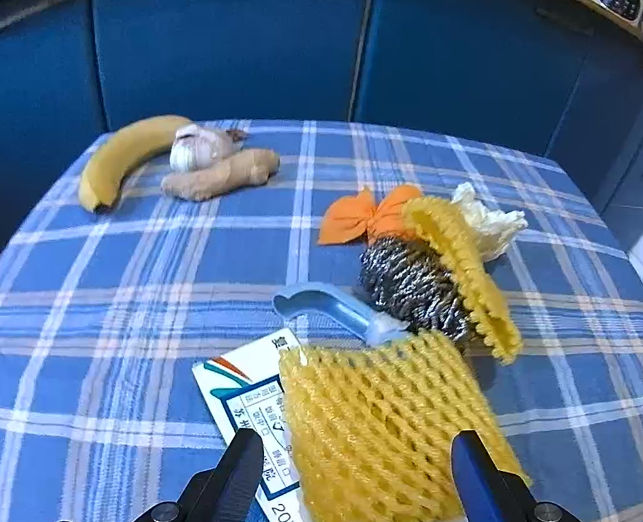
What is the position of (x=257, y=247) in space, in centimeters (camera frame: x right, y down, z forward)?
(-4.1, -0.9, 24.5)

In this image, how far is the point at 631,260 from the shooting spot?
1.182 meters

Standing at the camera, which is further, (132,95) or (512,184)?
(132,95)

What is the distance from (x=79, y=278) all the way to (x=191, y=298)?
3.49 inches

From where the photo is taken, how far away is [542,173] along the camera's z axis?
1.235 feet

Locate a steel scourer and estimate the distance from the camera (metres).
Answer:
[414, 284], 0.182 metres

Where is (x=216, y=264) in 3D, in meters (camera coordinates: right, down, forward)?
(-0.065, 0.000, 0.232)

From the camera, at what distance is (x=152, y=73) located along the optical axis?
1.506ft

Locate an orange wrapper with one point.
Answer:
[364,216]

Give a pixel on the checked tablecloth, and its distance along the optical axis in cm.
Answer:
(89,347), 18.3 cm

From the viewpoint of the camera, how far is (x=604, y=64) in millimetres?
583

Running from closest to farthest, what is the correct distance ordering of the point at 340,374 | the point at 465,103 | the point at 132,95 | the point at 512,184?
the point at 340,374 < the point at 512,184 < the point at 132,95 < the point at 465,103

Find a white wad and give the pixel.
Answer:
(489, 216)

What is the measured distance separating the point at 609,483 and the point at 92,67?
67.7 centimetres

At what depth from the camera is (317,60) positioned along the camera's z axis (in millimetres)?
519

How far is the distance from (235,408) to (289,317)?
0.227ft

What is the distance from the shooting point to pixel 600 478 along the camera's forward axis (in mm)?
136

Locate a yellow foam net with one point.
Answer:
[382, 435]

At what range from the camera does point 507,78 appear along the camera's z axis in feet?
1.953

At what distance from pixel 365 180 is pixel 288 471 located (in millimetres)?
237

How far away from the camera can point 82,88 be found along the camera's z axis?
42.9 centimetres

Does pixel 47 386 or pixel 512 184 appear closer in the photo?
pixel 47 386

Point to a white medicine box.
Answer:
[245, 403]
